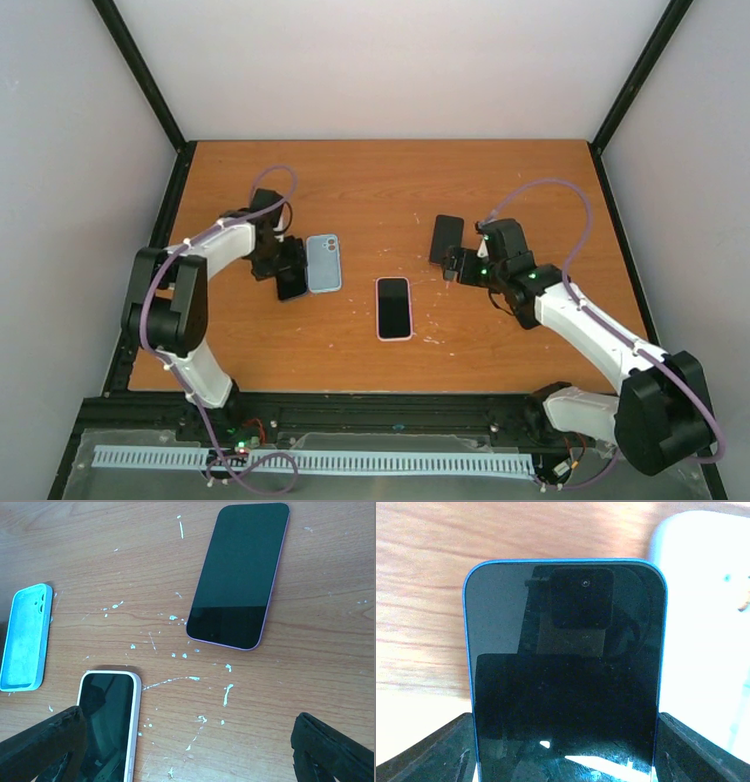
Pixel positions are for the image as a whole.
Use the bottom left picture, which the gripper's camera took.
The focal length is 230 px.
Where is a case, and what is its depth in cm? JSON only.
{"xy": [23, 639], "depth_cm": 32.9}
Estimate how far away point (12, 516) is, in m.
0.42
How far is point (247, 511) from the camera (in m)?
0.23
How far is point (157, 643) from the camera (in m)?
0.24
